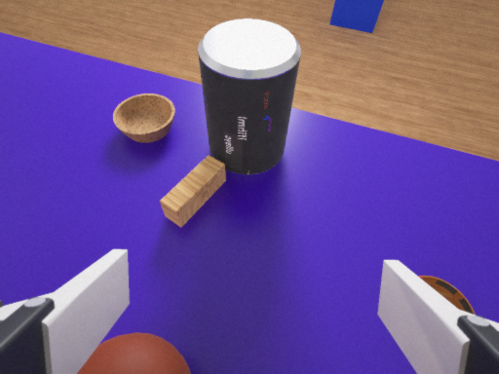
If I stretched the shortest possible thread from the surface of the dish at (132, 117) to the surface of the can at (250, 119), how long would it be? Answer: About 39 mm
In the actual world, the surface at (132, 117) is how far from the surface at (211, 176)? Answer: About 132 mm
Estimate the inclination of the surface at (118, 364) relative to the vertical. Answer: About 66°
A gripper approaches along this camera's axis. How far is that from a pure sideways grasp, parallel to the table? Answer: About 54°
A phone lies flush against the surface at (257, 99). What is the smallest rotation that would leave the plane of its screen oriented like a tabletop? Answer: About 90°
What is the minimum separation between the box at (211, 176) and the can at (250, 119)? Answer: About 8 mm
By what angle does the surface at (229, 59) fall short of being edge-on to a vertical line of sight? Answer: About 90°
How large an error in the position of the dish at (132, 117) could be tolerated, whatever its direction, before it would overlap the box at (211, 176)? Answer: About 60 mm
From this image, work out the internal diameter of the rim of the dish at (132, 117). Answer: About 54 mm
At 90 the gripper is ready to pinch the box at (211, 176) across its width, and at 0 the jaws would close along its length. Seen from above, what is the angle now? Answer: About 57°
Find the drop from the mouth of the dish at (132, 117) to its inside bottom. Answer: About 15 mm
